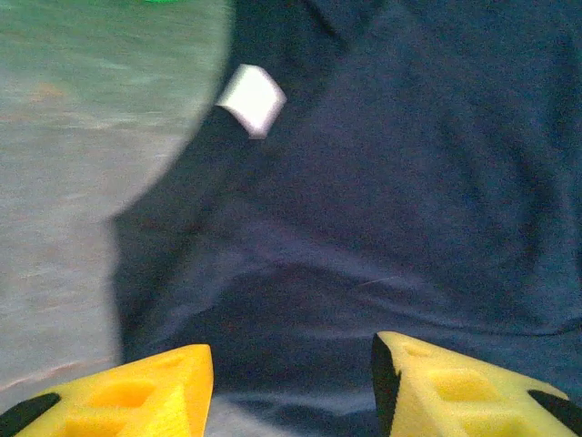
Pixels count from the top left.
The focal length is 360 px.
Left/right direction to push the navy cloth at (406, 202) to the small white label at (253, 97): left.
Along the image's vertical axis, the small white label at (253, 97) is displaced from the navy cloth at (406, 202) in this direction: up.
